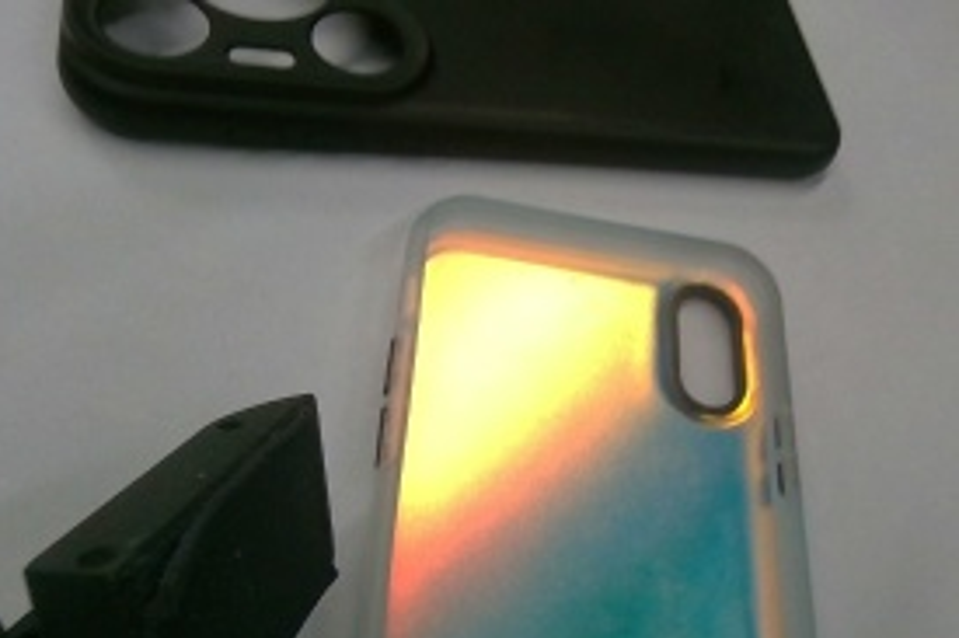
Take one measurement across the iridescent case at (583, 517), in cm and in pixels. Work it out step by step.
Actual size ≈ 7.9 cm
Edges: (381, 517), (800, 517)
Size in the image = 800 - 381 = 419 px
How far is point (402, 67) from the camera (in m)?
0.148
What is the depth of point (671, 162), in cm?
17.2
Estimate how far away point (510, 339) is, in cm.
14.5
